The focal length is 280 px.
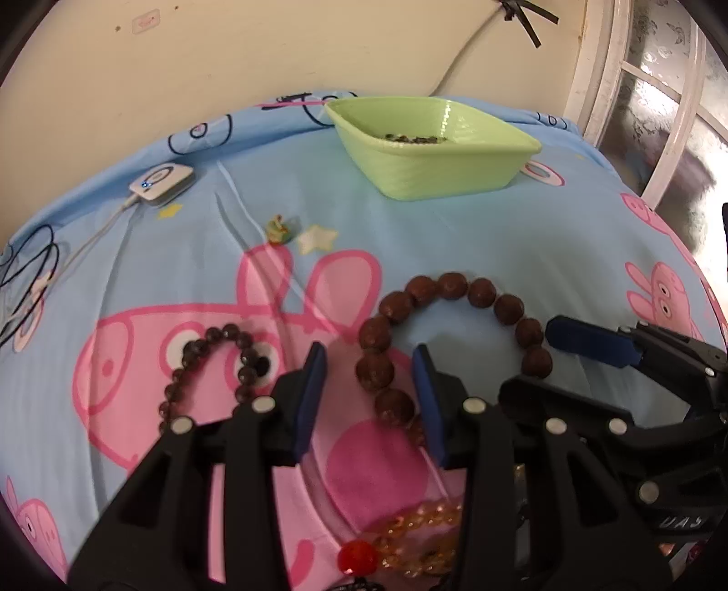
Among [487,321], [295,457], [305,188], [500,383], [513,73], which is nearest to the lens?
[295,457]

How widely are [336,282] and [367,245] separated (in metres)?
0.035

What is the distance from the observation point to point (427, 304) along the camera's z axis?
0.146 meters

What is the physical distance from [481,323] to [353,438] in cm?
8.6

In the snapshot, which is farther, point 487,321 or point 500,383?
point 487,321

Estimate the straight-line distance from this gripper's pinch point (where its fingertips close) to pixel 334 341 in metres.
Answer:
0.019

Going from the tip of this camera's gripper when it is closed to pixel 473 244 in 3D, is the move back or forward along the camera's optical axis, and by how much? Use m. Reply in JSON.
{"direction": "forward", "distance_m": 0.047}

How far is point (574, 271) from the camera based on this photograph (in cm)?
16.8

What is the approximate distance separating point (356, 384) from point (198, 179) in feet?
0.828

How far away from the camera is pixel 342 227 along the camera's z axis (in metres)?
0.184

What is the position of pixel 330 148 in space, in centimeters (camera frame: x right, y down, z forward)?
(-3.8, -14.5, 26.0)

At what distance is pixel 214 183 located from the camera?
22.3 cm

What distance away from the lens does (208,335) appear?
0.124 metres

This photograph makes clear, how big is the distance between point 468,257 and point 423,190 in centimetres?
6.5

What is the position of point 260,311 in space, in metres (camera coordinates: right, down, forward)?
(-0.056, 0.011, 0.140)

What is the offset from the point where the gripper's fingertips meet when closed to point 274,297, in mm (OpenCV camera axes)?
(-50, -31, 16)

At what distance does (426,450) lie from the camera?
0.329 feet

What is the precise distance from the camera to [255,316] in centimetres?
13.8

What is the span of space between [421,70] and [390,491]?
17.55 inches

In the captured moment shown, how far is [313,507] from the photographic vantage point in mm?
84

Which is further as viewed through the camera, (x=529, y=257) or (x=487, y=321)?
(x=529, y=257)

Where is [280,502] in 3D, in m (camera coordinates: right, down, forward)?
(-0.034, 0.084, 0.084)

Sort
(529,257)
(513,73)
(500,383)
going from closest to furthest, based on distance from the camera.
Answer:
(500,383) → (529,257) → (513,73)

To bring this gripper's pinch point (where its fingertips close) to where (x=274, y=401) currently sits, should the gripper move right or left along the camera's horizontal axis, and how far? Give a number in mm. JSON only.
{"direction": "left", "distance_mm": 28}

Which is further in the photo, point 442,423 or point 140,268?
point 140,268

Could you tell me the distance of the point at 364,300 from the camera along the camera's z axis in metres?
0.147
